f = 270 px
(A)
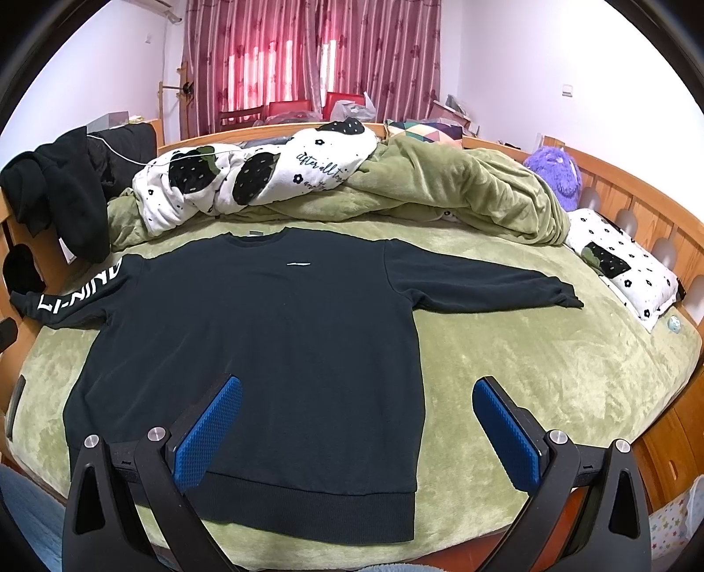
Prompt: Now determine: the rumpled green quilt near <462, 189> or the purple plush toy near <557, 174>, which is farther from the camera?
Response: The purple plush toy.

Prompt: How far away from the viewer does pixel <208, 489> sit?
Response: 7.7 inches.

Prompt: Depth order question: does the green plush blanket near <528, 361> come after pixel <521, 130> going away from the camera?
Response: No.

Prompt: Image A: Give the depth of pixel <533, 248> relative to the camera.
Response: 27.7 inches.

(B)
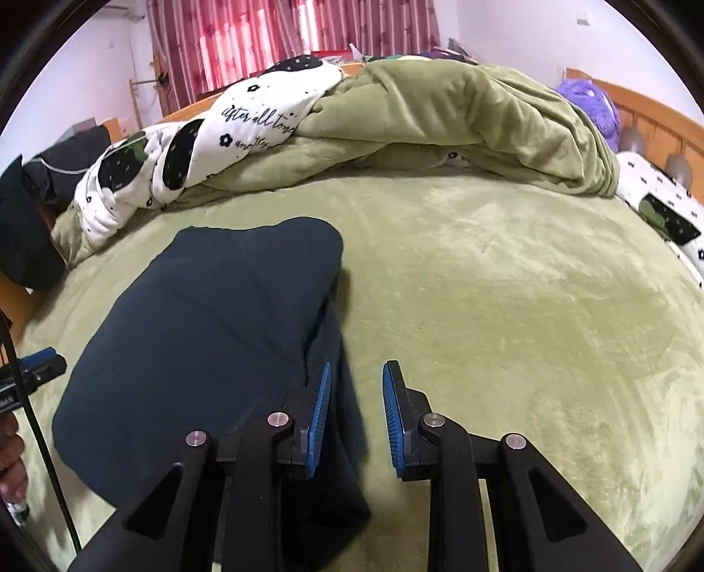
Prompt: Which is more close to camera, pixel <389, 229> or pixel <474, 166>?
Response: Pixel <389, 229>.

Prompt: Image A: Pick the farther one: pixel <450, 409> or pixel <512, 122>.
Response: Pixel <512, 122>.

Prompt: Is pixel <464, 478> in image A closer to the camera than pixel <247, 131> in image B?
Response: Yes.

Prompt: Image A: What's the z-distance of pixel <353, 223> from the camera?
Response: 27.8 inches.

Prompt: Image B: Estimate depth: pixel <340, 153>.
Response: 17.4 inches.

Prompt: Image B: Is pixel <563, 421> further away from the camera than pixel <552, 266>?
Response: No.

